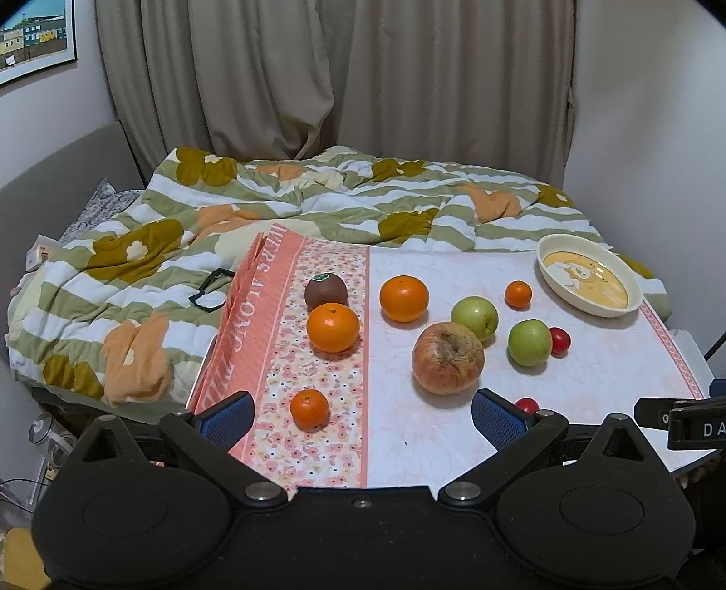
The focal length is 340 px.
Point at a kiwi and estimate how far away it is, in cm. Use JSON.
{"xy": [326, 287], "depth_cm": 40.7}
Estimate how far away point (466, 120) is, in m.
1.329
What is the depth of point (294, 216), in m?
1.031
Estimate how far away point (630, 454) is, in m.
0.069
